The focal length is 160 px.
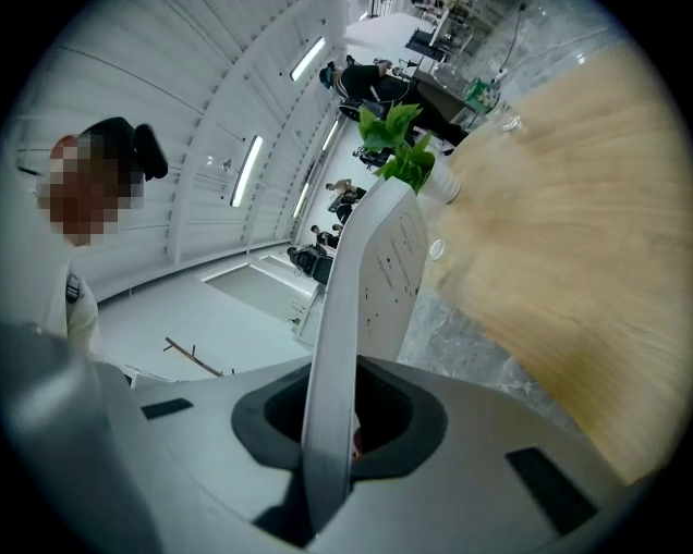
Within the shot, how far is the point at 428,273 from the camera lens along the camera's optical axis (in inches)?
14.89

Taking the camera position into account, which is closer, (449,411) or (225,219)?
(449,411)

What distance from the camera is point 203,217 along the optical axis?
2284 millimetres

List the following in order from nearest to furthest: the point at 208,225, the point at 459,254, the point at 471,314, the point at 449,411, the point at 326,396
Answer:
the point at 449,411 → the point at 326,396 → the point at 471,314 → the point at 459,254 → the point at 208,225

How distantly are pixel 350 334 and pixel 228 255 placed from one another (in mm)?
4216

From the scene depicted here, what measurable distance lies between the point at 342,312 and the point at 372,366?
36 millimetres

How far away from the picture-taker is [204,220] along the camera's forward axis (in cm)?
234.6

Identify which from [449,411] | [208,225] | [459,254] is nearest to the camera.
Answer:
[449,411]

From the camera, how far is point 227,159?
2.053 metres

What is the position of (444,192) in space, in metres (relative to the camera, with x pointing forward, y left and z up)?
(0.381, -0.265, 0.230)

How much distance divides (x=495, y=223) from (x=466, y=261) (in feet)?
0.277

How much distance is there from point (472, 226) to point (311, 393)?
14.84 inches

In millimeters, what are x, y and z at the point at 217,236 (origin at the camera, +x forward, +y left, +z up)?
(2893, 2711, 845)

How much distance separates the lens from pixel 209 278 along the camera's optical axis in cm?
248.9

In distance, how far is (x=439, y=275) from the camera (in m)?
0.332

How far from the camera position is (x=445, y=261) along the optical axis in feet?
1.087

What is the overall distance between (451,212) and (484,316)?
30.1 centimetres

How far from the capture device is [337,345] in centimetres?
9.3

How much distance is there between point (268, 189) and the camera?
3.646m

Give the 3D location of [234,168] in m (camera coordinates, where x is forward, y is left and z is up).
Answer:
(2.349, 2.048, 1.999)

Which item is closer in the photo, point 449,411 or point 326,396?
point 449,411

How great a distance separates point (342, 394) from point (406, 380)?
3.5 centimetres

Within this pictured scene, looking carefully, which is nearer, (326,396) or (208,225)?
(326,396)
